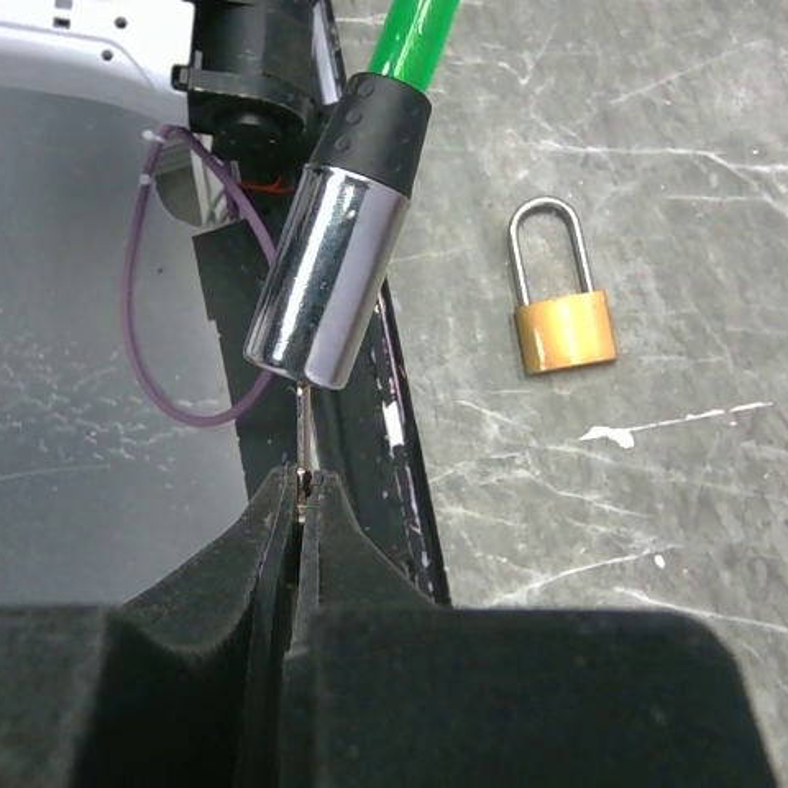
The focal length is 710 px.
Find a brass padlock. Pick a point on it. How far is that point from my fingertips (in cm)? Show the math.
Where the fingertips would meet: at (305, 480), depth ≈ 14.9 cm
Brass padlock: at (563, 324), depth ≈ 45.0 cm
Ahead = object depth - fingertip depth = 45.0 - 14.9 = 30.1 cm
Right of the fingertips ≈ 15.2 cm
Down from the fingertips ≈ -6.1 cm
Distance = sqrt(ahead^2 + right^2 + down^2) = sqrt(30.1^2 + 15.2^2 + (-6.1)^2) = 34.3 cm
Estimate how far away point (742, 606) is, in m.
0.433
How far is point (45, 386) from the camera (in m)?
0.558
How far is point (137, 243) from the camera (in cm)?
54.4
